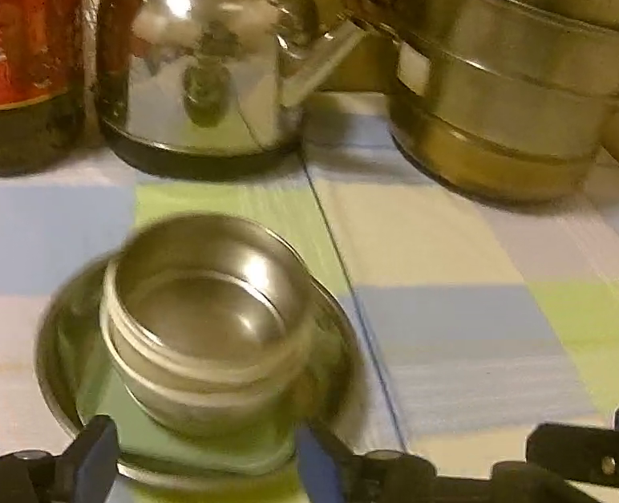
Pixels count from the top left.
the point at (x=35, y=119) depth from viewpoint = 50.9 centimeters
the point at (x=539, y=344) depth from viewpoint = 47.1 centimeters
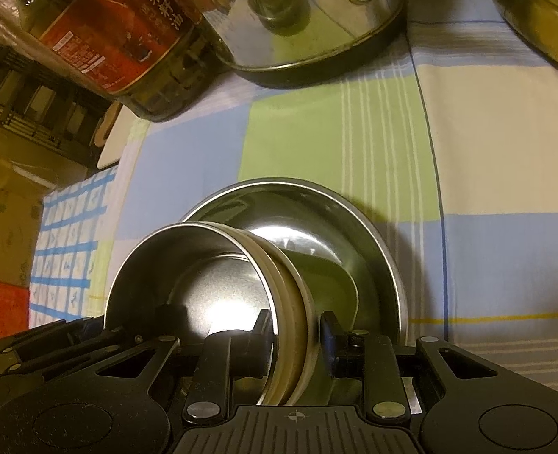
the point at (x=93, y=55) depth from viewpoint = 26.4 centimeters
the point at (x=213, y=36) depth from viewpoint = 28.6 centimeters
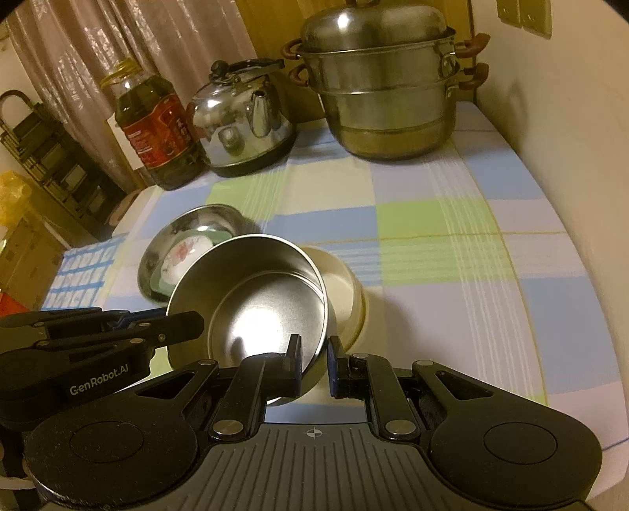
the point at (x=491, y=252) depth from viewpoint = 33.3 centimeters
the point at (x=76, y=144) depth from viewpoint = 157.7 centimeters
